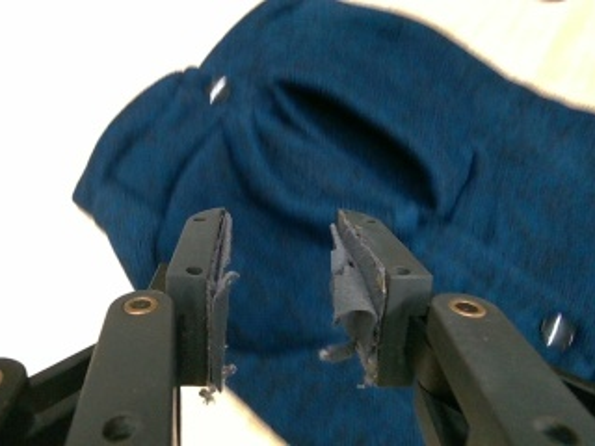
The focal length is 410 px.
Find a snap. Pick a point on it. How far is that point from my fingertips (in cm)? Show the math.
Where the fingertips would meet: pixel (281, 249), depth ~ 11.4 cm
Snap: pixel (556, 327), depth ~ 16.2 cm
Forward = object depth - fingertip depth = 16.2 - 11.4 = 4.8 cm
Right of the fingertips ~ 11.6 cm
Down from the fingertips ~ 3.5 cm
Total distance = sqrt(forward**2 + right**2 + down**2) = sqrt(4.8**2 + 11.6**2 + 3.5**2) = 13.0 cm
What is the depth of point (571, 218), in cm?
17.7
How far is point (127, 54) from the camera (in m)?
0.223
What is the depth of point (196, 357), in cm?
7.6
